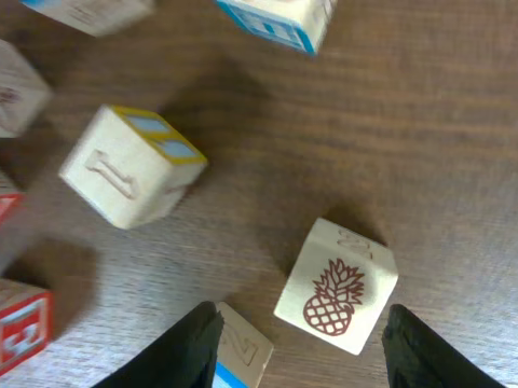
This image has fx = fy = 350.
Judging by the picture, is the gripper right of the red-printed pale cube seen at [4, 306] or left of it?

Right.

Hey, are your fingertips off to the left of the pale block seen at [342, 278]?

Yes.

Would the fingertips end up beyond the red-printed pale cube seen at [4, 306] if the gripper moved forward exactly 2 centimeters?

No.

